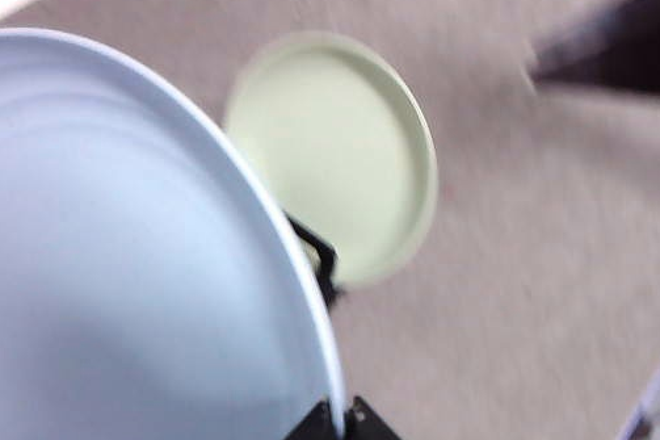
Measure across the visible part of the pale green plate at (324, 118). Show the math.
True size ≈ 19.3 cm
Edge pixels: (270, 46), (417, 247)
Apparent size = √((417 - 270)² + (247 - 46)²) = 249 px
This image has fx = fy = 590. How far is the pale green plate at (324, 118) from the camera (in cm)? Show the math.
Distance from the camera = focal length · true size / apparent size = 590 · 19.3 / 249 = 45.7 cm
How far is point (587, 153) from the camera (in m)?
0.625
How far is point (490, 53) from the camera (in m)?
0.690
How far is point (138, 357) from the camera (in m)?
0.168
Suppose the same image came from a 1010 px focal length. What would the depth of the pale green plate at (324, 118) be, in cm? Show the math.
Distance from the camera = focal length · true size / apparent size = 1010 · 19.3 / 249 = 78.3 cm
